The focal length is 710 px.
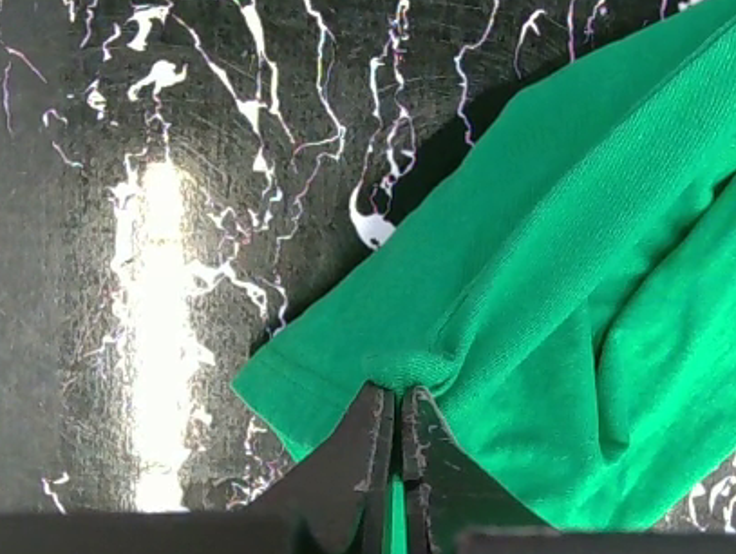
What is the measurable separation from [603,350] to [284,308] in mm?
132

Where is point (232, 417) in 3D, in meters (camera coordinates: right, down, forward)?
(-0.057, 0.059, 0.296)

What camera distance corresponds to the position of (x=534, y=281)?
0.718 feet

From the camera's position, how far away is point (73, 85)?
27.0cm

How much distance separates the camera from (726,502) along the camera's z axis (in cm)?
32.6

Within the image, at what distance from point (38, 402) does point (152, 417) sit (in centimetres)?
4.5

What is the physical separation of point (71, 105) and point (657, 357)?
0.250 metres

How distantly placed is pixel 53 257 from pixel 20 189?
1.10 inches

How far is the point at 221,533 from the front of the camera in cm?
3.4

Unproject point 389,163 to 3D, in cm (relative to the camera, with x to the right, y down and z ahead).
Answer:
(0.9, -4.5, 28.5)

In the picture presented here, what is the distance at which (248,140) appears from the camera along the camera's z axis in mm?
279

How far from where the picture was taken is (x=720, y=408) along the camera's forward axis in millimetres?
296

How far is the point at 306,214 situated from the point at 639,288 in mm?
139

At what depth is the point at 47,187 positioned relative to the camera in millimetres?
275

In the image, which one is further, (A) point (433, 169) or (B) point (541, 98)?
(A) point (433, 169)

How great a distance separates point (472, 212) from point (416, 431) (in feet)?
0.454

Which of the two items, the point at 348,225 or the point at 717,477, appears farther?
the point at 717,477

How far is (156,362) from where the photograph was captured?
29.0cm

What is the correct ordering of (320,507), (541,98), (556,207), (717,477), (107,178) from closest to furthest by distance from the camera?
(320,507), (556,207), (541,98), (107,178), (717,477)

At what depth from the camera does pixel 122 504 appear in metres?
0.298

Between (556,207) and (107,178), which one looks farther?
(107,178)

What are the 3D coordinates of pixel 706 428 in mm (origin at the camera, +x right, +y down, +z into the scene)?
(148, 66, 296)

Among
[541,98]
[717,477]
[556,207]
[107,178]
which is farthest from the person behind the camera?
[717,477]
